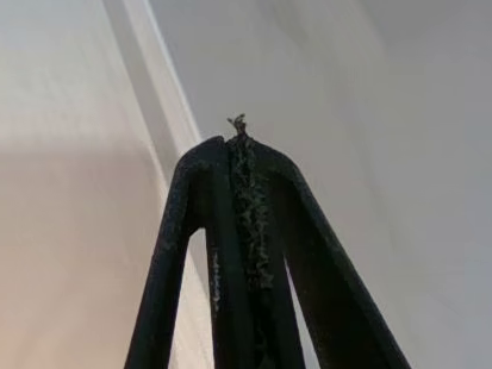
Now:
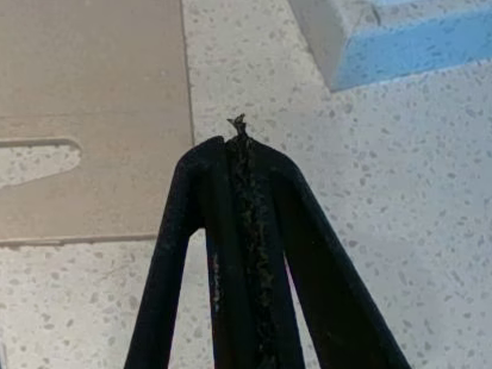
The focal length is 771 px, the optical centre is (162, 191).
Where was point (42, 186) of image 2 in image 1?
out of view
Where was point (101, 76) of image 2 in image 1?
out of view
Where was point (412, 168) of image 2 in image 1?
out of view
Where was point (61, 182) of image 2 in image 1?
out of view
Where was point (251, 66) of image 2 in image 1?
out of view
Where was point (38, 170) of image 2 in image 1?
out of view
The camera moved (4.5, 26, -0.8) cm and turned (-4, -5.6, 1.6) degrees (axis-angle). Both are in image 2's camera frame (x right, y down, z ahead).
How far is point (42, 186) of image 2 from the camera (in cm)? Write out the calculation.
In image 1: out of view, so can't triangulate
Depth by eye ≈ 33.8 cm
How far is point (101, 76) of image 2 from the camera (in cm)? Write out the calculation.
In image 1: out of view, so can't triangulate
Depth by eye ≈ 36.6 cm
